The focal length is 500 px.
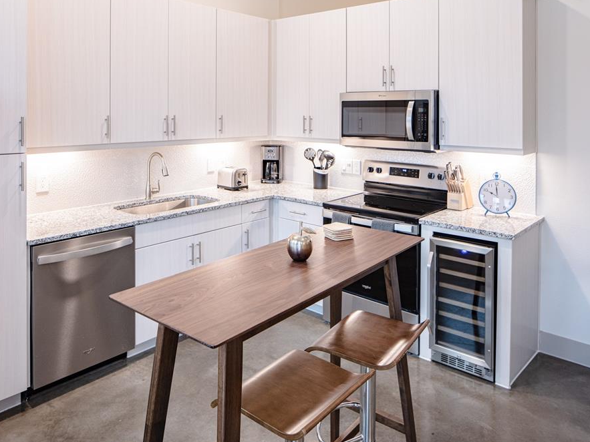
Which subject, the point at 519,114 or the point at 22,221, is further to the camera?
the point at 519,114

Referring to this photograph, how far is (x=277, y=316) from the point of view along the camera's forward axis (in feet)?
4.95

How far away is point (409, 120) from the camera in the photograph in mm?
3422

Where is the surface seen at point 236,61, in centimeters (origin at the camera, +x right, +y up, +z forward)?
(-47, 129, 405)

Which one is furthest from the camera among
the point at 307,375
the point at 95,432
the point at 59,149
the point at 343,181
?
the point at 343,181

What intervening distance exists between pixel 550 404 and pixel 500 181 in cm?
135

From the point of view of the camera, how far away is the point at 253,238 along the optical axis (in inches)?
159

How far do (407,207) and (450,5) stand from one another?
134cm

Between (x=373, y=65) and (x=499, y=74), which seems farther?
(x=373, y=65)

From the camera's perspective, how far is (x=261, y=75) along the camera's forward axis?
430cm

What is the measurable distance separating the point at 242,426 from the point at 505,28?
272 centimetres

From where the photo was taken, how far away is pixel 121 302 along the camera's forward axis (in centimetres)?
158

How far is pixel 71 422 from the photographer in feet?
8.45

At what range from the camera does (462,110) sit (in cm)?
329

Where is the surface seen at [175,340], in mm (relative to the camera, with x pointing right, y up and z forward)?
(-393, -394, 1651)

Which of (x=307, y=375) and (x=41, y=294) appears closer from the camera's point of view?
(x=307, y=375)

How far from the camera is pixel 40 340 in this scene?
2705 mm

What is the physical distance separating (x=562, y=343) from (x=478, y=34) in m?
2.07

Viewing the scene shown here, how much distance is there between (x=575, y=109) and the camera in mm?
3152

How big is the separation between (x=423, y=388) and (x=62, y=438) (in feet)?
6.45

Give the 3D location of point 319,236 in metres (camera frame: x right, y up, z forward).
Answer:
(0.12, -0.07, 2.46)

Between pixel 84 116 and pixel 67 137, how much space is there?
0.18 m

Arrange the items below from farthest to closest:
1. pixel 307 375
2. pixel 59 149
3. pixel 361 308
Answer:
pixel 361 308
pixel 59 149
pixel 307 375
